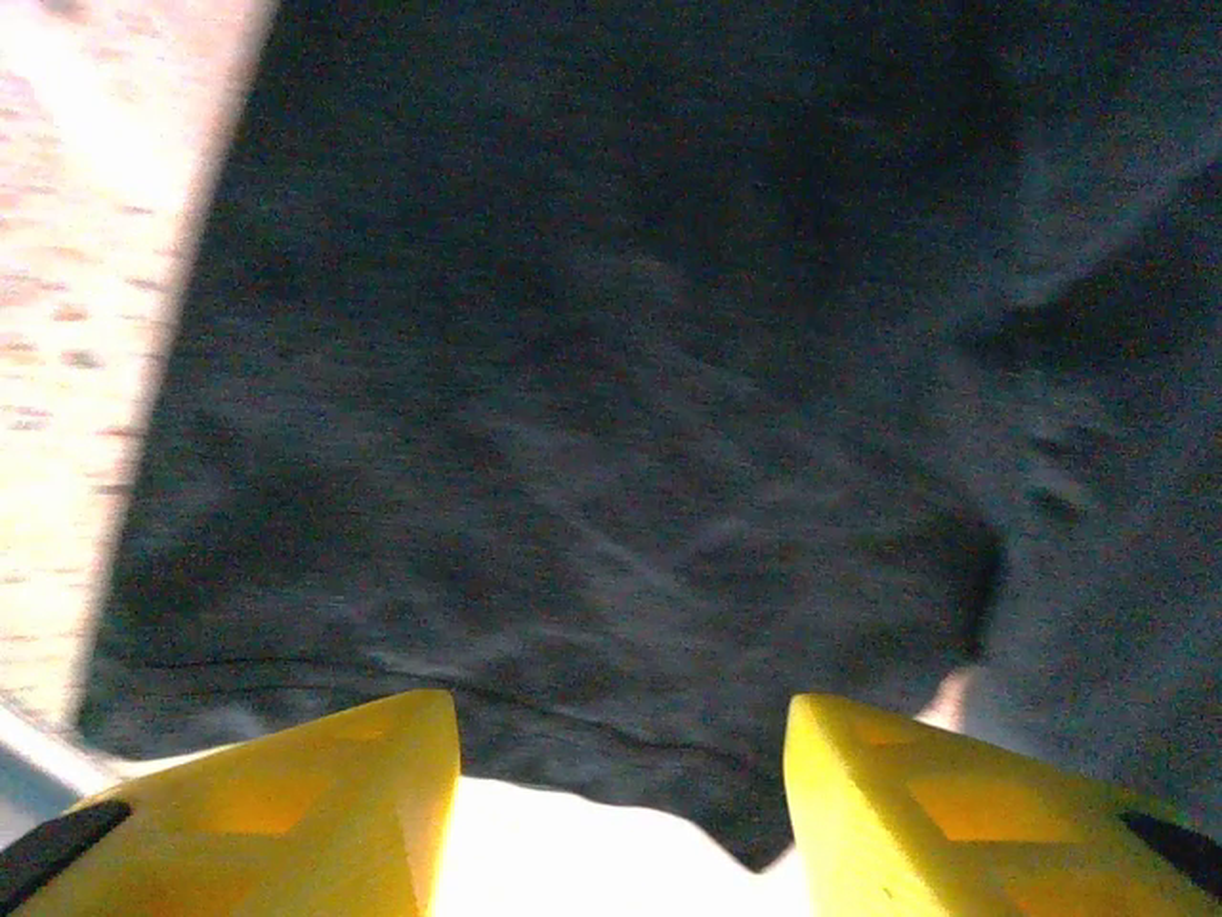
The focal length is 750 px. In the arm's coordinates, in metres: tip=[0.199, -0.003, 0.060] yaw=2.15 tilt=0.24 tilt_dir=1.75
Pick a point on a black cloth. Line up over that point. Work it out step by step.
Black cloth: pixel (669, 367)
Where the gripper would land: (560, 495)
Gap right in the image ≈ 0.019 m
Gap up in the image ≈ 0.024 m
Image right, in the arm's axes = (cos(yaw), sin(yaw)) = (cos(2.15), sin(2.15)) = (-0.547, 0.837)
Image up, in the arm's axes = (-sin(yaw), cos(yaw)) = (-0.837, -0.547)
Move = gap right × image right + gap up × image up = 0.019 × (-0.547, 0.837) + 0.024 × (-0.837, -0.547) = (-0.030, 0.003) m
Target = tip + move = (0.199, -0.003) + (-0.030, 0.003) = (0.169, 0.000) m
Distance to move = √((-0.030)² + 0.003²) = 0.030 m
Already lined up (within 0.02 m)? 0.030 ≥ 0.02, so no
